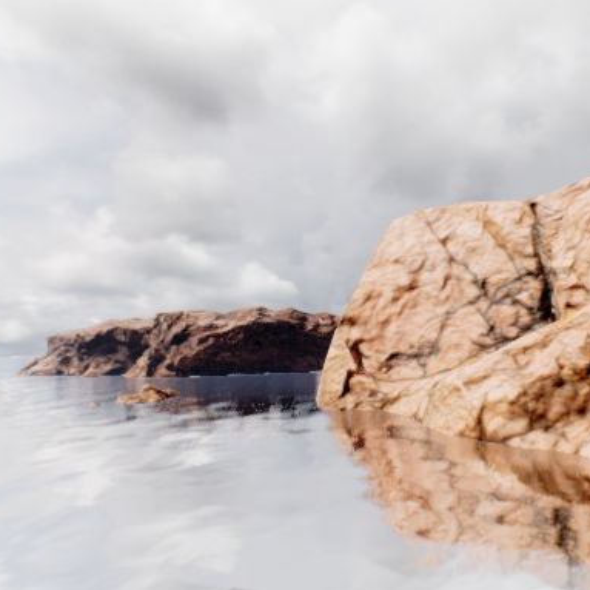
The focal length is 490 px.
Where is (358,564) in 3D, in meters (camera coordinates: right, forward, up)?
(2.44, 18.63, -10.08)

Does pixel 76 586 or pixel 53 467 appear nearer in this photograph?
pixel 76 586

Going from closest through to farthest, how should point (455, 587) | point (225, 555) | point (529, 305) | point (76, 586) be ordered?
point (455, 587) → point (76, 586) → point (225, 555) → point (529, 305)

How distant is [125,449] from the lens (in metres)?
41.0

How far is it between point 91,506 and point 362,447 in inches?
742

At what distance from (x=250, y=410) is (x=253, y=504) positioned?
109 ft

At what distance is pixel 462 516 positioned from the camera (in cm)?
2274

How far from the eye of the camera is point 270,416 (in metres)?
54.0

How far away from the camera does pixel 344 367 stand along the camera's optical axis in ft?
200

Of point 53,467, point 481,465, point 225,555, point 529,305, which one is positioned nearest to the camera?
point 225,555

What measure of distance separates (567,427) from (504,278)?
1195 inches

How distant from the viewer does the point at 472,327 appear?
61064mm

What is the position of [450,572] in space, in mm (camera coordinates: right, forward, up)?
(5627, 17602, -9919)

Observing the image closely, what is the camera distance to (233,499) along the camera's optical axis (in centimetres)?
2701

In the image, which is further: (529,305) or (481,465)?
(529,305)

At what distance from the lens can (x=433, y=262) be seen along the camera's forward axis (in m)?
69.1

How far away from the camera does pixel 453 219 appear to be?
71542 mm

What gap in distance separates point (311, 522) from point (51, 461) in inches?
937

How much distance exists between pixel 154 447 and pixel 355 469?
58.8ft

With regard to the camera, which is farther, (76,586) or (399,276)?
(399,276)

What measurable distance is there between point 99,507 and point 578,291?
44144 millimetres

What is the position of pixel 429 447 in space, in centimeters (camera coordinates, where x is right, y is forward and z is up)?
(1013, 3655, -1139)

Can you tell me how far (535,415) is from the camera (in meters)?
36.1
